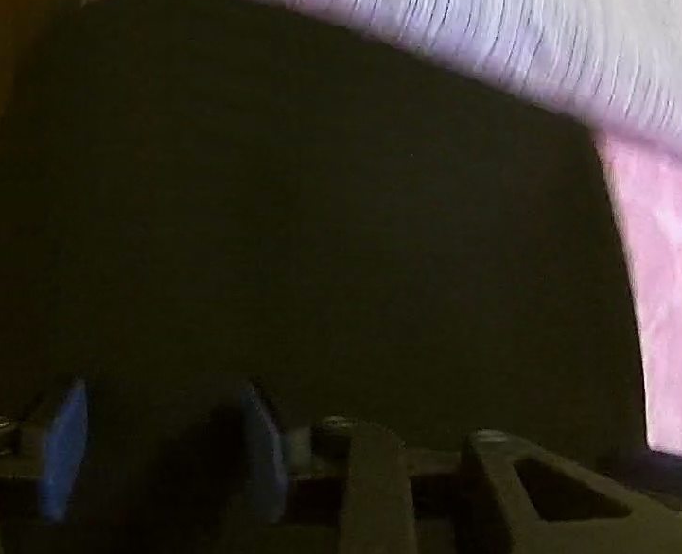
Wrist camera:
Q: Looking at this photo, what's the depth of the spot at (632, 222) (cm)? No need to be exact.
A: 71cm
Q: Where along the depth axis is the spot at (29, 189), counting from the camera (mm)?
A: 154mm
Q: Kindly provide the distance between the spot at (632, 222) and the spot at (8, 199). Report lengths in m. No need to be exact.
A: 0.68m
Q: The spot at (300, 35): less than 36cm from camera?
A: Yes
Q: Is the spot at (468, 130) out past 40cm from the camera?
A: No
